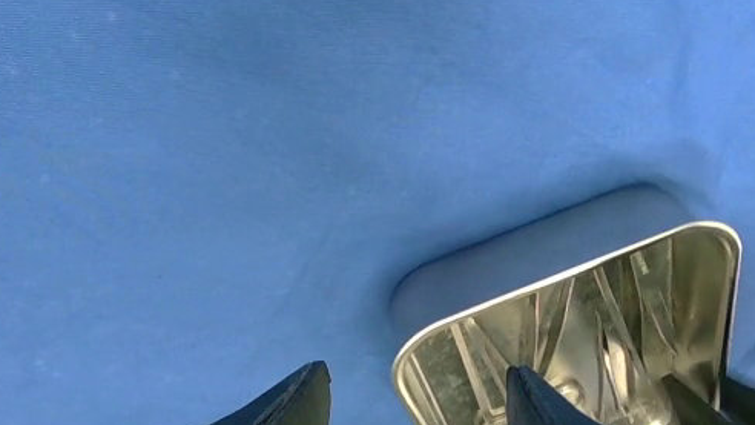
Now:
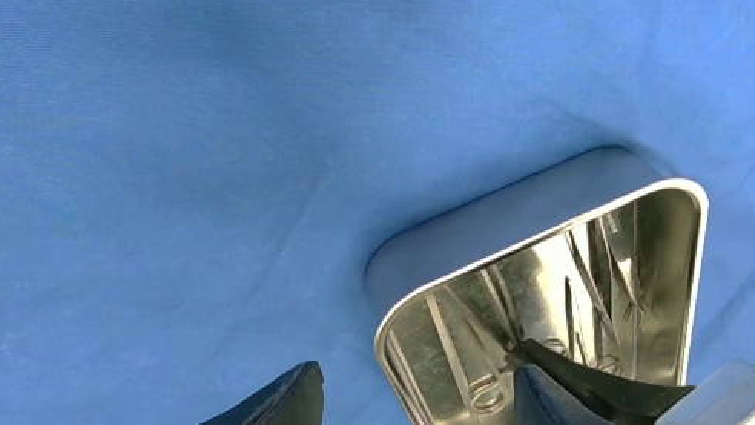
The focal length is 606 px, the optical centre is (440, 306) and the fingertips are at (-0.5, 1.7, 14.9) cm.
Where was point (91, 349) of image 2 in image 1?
[121, 365]
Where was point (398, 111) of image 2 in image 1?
[421, 143]
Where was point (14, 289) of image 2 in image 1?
[49, 308]
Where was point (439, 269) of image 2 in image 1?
[465, 300]
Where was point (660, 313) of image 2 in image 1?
[694, 352]
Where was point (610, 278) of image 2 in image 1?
[640, 317]
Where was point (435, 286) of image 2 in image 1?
[461, 317]
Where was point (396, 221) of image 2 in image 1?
[421, 251]
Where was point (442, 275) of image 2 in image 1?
[464, 310]
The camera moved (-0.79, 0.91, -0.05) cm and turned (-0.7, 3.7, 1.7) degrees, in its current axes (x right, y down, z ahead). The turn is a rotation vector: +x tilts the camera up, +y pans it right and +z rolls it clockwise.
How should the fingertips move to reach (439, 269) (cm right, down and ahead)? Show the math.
Same point in image 1: (465, 300)
Lens distortion: small
With the camera's turn undone = (465, 300) rotated by (0.7, -3.7, -1.7) degrees = (426, 292)
Disparity in y = 292 - 269 = 23 px
Pixels from centre = 292 - 306 = -14 px
Depth = (focal length * move down - pixels from centre * move ahead) / disparity = (606 * 0.91 - (-14) * (-0.05)) / 23 = (551.46 - 0.7) / 23 = 550.76 / 23 = 23.9 cm
Right of the camera = (x - centre x) * depth / focal length = (439 - 440) * 23.9 / 606 = 0.0 cm
Down from the camera = (y - centre y) * depth / focal length = (269 - 306) * 23.9 / 606 = -1.5 cm
Offset = (right, down, depth) - fingertips = (0.0, -1.5, 23.9) - (-0.5, 1.7, 14.9) = (0.5, -3.2, 9.0) cm
Would closing now pinch that exact spot? no
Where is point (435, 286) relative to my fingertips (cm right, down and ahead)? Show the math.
Same point in image 1: (461, 317)
Lens distortion: small
With the camera's turn undone = (461, 317) rotated by (0.7, -3.7, -1.7) degrees = (422, 310)
Disparity in y = 310 - 286 = 24 px
Pixels from centre = 310 - 306 = 4 px
Depth = (focal length * move down - pixels from centre * move ahead) / disparity = (606 * 0.91 - 4 * (-0.05)) / 24 = (551.46 - (-0.2)) / 24 = 551.66 / 24 = 23.0 cm
Right of the camera = (x - centre x) * depth / focal length = (435 - 440) * 23.0 / 606 = -0.2 cm
Down from the camera = (y - centre y) * depth / focal length = (286 - 306) * 23.0 / 606 = -0.8 cm
Offset = (right, down, depth) - fingertips = (-0.2, -0.8, 23.0) - (-0.5, 1.7, 14.9) = (0.3, -2.5, 8.1) cm
Would closing now pinch that exact spot? no
